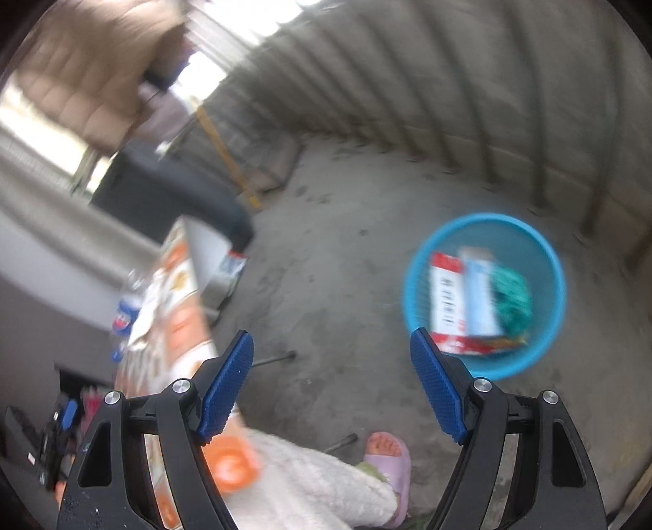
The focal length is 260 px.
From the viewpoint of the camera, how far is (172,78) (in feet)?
2.042

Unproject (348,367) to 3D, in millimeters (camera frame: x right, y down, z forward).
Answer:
(57, 257, 609)

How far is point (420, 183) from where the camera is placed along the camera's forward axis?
2.334 feet

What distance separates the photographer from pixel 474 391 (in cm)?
6.3

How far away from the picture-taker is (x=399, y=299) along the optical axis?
0.606 metres

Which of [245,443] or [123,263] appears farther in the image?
[123,263]

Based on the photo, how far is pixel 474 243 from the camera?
0.363 m

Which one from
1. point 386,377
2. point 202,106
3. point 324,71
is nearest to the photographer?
point 386,377

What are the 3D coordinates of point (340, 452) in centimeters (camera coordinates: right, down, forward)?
(3.4, 45.7, 50.8)

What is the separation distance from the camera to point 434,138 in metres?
0.627

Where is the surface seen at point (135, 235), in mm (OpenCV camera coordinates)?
(-759, -121, 814)

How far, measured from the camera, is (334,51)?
530 millimetres

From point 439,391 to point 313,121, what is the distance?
1324mm

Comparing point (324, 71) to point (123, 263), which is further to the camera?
point (123, 263)

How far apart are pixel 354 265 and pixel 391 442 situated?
0.484 metres

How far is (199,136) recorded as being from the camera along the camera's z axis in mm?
1282

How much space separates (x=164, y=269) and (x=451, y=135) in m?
0.723

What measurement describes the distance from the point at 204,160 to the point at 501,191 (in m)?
1.540

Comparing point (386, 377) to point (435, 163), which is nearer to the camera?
point (386, 377)

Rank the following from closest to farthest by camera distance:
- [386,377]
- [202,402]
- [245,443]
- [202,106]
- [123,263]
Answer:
[202,402]
[245,443]
[386,377]
[123,263]
[202,106]

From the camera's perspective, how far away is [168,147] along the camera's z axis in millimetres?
1192

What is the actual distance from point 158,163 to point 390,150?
2.978ft

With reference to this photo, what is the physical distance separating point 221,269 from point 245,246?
7.10 inches
